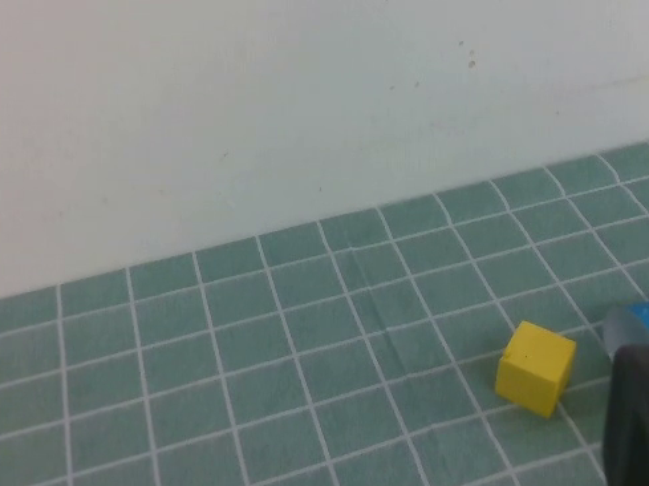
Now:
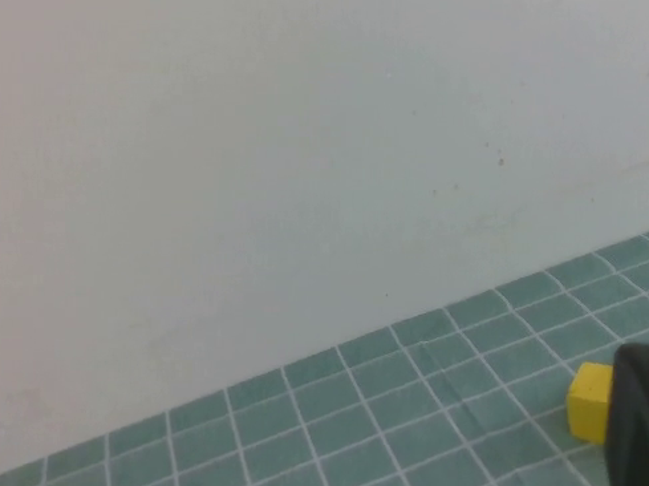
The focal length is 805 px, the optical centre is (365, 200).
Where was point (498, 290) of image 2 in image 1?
[439, 196]
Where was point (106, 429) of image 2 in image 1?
out of view
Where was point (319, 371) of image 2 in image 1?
[235, 264]
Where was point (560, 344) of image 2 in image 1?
[496, 277]
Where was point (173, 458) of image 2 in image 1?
[62, 348]
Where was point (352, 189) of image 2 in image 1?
[299, 76]
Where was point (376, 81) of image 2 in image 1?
out of view
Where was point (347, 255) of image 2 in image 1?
[282, 146]
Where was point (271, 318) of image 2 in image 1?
[188, 201]
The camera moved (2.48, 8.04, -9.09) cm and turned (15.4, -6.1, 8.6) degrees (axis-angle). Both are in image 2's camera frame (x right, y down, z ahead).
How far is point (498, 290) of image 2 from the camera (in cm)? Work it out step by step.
In image 1: (439, 196)
Lens distortion: small
With the camera's turn undone = (439, 196) rotated by (-15.4, 6.1, -8.6) degrees = (546, 400)
Disparity in y = 400 − 290 = 110 px
Pixels from centre = 400 − 200 = 200 px
Depth = (focal length × move down − pixels from centre × move ahead) / disparity = (805 × 8.04 − 200 × (-9.09)) / 110 = (6472.2 − (-1818)) / 110 = 8290.2 / 110 = 75.4 cm
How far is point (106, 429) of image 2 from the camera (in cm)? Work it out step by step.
In image 1: out of view, so can't triangulate
Depth by eye ≈ 68.3 cm
